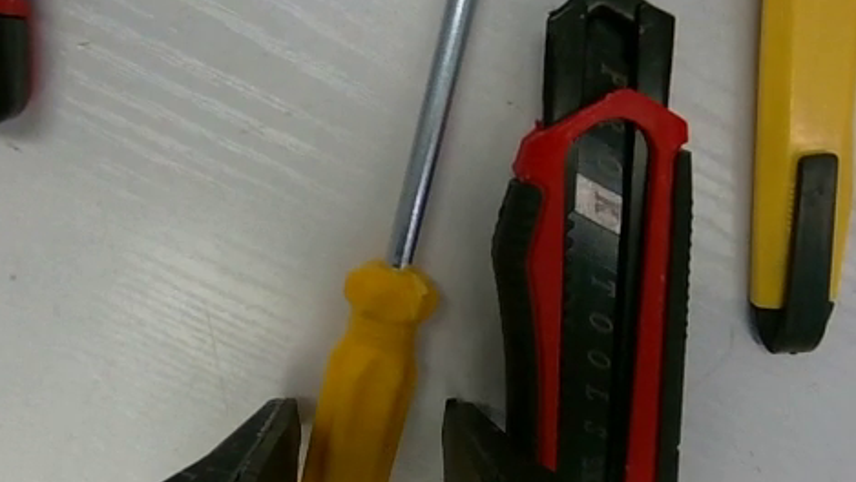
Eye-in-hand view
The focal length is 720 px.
Q1. The red-black utility knife at (590, 245) sideways from the fingers: how far?
A1. 3.8cm to the right.

Q2. How far forward of the tool tip is the red-black utility knife at (590, 245), along the tool axis?
A2. 0.8cm.

Q3. Please report the distance between the fingertips and the orange-handled screwdriver at (367, 387).
A3. 1.5cm.

